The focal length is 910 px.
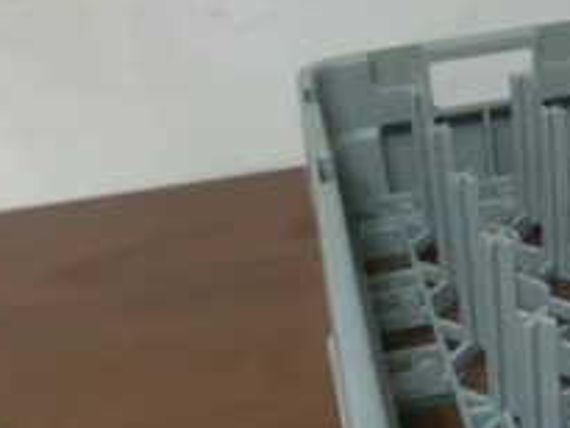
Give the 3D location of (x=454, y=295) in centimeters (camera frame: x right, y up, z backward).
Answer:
(8.1, -3.9, -41.9)

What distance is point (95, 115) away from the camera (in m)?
0.61

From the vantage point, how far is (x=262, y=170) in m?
0.63

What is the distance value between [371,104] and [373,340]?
0.24 m

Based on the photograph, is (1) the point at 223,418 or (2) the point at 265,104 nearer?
(1) the point at 223,418

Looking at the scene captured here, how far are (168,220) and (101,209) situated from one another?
5.8 centimetres

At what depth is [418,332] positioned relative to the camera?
15.93 inches

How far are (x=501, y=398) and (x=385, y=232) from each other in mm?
165

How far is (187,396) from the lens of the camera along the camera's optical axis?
41.7 cm

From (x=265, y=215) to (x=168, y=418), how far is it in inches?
7.50

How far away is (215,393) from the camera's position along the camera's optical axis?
415mm

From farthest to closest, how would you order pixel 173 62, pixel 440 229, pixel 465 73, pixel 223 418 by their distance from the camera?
pixel 173 62 > pixel 465 73 > pixel 440 229 > pixel 223 418

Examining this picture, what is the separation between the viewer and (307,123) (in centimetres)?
41.2

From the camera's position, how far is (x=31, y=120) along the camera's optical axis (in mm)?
614

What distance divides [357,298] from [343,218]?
56 mm

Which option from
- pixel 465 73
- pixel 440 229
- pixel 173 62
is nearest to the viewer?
pixel 440 229

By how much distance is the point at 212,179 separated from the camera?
630 mm

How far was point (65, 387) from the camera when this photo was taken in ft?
1.45

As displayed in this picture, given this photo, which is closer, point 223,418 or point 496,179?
point 223,418

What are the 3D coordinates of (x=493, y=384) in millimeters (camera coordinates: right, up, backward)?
(82, -67, -345)

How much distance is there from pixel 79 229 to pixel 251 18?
17.1 cm

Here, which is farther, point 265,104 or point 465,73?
point 265,104

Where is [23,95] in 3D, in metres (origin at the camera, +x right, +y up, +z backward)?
(-0.159, 0.073, -0.607)
